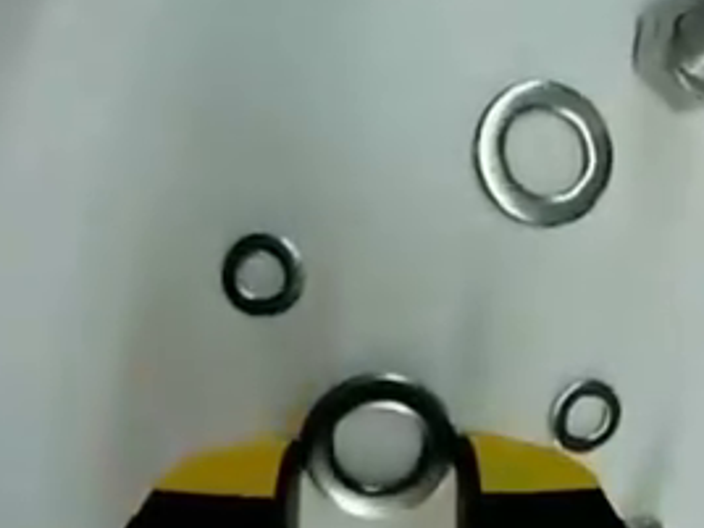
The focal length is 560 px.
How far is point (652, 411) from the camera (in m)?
0.12
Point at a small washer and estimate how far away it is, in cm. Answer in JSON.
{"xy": [256, 248], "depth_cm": 12.8}
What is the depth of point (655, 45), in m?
0.12
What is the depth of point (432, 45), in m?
0.13
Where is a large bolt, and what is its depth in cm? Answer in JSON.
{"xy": [697, 40], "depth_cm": 11.1}
